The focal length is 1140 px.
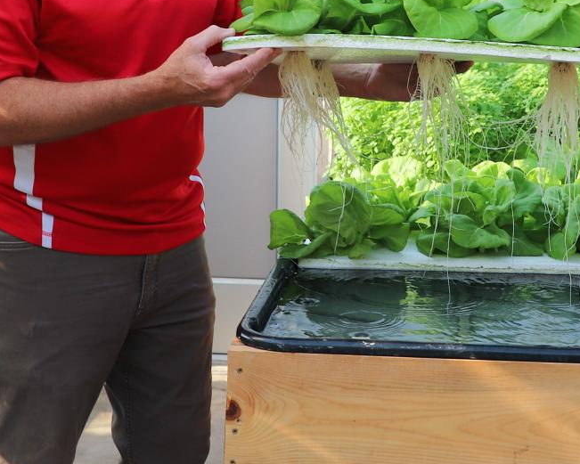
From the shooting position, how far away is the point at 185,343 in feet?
6.93

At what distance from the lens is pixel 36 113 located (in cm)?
178

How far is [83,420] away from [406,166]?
3.37 feet

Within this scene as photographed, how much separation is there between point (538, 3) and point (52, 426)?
104 centimetres

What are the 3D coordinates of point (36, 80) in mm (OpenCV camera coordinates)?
(-383, -232, 1789)

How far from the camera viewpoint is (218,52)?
6.44 feet

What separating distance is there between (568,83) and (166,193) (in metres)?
0.72

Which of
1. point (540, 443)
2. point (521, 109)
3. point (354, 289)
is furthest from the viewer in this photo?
point (521, 109)

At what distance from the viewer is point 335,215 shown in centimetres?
226

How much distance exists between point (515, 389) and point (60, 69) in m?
0.88

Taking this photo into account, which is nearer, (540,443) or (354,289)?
(540,443)

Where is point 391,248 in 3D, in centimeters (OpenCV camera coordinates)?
(20, 3, 230)

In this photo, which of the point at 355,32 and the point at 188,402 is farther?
the point at 188,402

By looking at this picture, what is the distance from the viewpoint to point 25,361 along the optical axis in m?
1.94

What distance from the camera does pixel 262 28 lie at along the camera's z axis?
1.73 meters

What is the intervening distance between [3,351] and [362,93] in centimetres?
75

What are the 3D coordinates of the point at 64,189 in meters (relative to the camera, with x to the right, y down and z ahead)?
(-0.36, -0.07, 1.91)

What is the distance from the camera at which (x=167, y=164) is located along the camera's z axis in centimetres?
199

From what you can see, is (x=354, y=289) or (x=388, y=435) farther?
(x=354, y=289)

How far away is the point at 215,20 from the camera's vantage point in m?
2.08

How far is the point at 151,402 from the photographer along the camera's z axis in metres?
2.11

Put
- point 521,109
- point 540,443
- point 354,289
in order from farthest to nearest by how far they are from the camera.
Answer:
point 521,109, point 354,289, point 540,443

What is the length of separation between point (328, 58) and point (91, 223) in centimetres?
47
